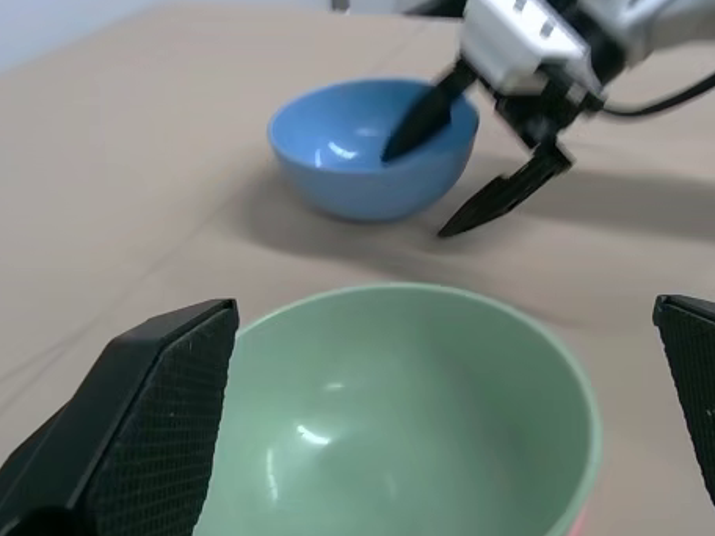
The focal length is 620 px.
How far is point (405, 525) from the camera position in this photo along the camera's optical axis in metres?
0.229

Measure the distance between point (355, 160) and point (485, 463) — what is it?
0.830ft

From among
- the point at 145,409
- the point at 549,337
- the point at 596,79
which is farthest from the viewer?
the point at 596,79

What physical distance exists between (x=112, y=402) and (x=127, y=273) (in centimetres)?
33.4

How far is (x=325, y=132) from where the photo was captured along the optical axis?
44.8 cm

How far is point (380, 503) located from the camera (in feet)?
0.776

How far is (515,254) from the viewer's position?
346mm

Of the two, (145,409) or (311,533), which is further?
(311,533)

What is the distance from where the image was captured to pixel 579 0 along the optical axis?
0.310m

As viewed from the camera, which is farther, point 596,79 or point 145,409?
point 596,79

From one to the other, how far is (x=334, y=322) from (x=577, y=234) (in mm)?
170

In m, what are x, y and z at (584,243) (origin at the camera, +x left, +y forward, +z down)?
(-0.129, 0.346, -0.014)

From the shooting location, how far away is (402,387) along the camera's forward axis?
268 mm

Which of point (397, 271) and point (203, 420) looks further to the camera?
point (397, 271)

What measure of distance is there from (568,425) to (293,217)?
9.65 inches

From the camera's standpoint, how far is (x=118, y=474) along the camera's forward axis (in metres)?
0.062

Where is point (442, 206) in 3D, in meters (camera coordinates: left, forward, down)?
(-0.055, 0.395, -0.040)

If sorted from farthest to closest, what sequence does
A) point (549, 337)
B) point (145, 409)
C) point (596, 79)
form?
point (596, 79) > point (549, 337) > point (145, 409)

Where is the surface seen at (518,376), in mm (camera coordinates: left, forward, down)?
(-62, 235, 42)

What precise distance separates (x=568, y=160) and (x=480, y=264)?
0.239 feet

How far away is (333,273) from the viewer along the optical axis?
0.356 m

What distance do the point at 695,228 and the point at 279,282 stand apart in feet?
0.794

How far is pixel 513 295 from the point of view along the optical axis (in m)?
0.320
